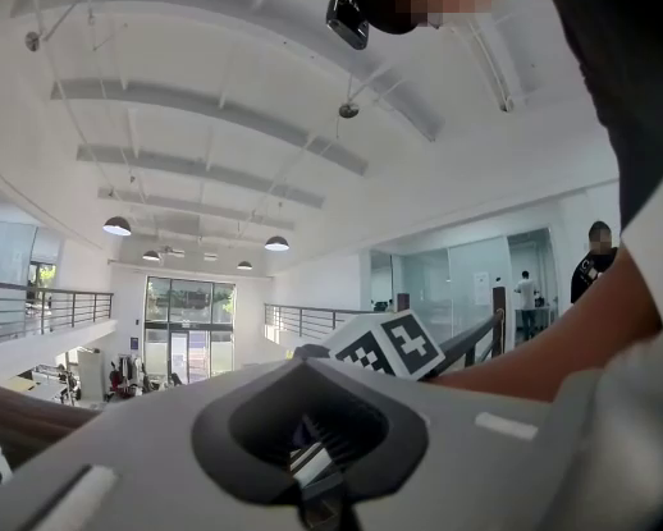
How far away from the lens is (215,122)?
202.8cm

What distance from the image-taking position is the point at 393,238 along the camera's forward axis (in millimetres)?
3069

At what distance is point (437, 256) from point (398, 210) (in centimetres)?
227.3

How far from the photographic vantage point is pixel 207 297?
20.974 ft

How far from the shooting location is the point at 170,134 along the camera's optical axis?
2146 millimetres

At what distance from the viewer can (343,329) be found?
7.135 feet

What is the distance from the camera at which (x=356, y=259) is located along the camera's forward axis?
154.82 inches

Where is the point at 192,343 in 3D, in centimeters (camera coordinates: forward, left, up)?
(582.1, 506.0, -292.4)

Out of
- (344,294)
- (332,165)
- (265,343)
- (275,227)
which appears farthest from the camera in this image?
(265,343)

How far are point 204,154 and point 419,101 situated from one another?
11.321ft

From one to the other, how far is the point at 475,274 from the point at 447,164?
97.00 inches

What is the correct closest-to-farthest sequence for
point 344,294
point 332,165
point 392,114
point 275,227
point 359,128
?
point 392,114
point 359,128
point 332,165
point 344,294
point 275,227

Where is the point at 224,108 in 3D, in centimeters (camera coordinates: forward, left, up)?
(199.9, 139.2, 218.9)

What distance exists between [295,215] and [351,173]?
2043mm

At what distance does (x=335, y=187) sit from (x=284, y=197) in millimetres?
1138

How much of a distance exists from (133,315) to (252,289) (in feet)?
14.714

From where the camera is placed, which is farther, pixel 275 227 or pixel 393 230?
pixel 275 227

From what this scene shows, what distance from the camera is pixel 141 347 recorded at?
4.479 meters

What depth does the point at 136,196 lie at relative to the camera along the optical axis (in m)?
3.107

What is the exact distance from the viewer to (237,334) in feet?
21.858

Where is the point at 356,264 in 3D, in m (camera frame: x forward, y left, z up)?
(3.922, -0.502, 0.026)

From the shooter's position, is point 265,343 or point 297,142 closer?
point 297,142

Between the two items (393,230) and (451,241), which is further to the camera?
(451,241)
